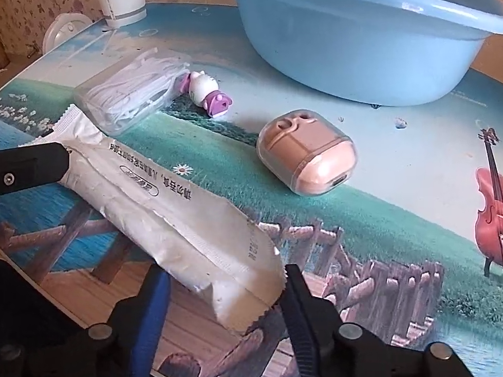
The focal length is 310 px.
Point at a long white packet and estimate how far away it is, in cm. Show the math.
Location: (186, 227)
Edge pixels: (134, 242), (188, 181)
Apparent size = sqrt((188 - 134)**2 + (242 - 181)**2) = 81 px
True size ~ 3.6 cm
Distance = focal length * true size / apparent size = 310 * 3.6 / 81 = 13.8 cm
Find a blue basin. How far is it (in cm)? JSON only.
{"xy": [360, 23], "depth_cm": 13.6}
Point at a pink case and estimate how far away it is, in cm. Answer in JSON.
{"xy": [300, 146], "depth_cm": 14.4}
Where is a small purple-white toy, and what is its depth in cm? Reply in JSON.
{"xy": [203, 90], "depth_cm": 19.5}
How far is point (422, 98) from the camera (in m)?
0.182
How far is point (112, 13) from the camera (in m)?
0.327
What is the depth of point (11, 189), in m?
0.111
